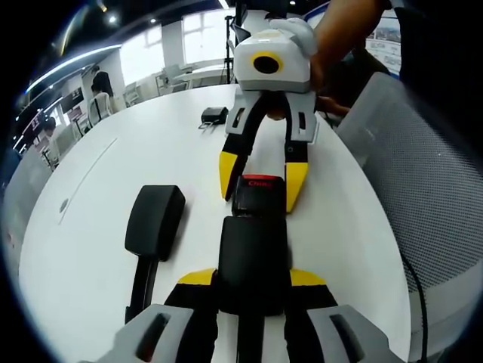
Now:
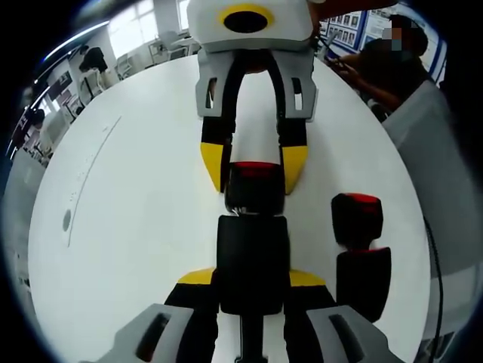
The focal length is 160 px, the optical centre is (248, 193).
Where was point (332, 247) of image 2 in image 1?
hidden
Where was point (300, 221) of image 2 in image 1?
[207, 200]
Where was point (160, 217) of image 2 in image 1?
[121, 197]
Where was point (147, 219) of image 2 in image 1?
[114, 198]
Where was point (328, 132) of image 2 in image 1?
[262, 139]
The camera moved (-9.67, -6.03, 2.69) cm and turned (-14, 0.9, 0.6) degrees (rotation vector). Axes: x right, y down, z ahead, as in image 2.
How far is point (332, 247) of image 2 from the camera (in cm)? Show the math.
Match in image 1: hidden, so can't triangulate
Estimated depth ≈ 12.9 cm
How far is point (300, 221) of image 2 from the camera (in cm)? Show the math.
Match in image 1: (207, 200)
Lens distortion: small
With the camera's turn undone = (207, 200) rotated by (14, -0.9, -0.6) degrees = (203, 161)
Disparity in x = 203 − 300 = -97 px
Pixels from centre = 203 − 248 = -45 px
Depth = (focal length × move right − pixels from centre × move ahead) ÷ disparity = (160 × (-9.67) − (-45) × 2.69) ÷ (-97) = (-1547.2 − (-121.05)) ÷ (-97) = -1426.15 ÷ (-97) = 14.7 cm
